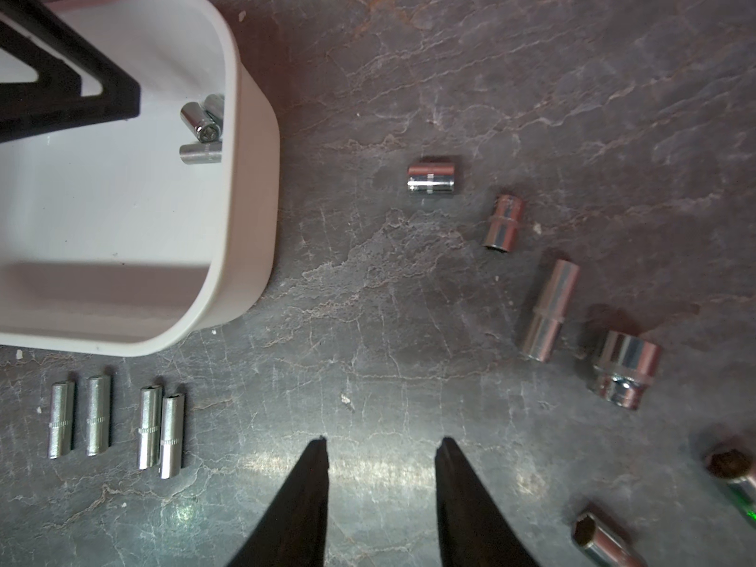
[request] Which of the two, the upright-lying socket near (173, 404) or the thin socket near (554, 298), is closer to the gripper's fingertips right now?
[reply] The thin socket.
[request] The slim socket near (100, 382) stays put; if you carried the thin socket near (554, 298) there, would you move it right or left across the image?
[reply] Left.
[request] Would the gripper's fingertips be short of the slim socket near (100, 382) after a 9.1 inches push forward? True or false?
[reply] False.
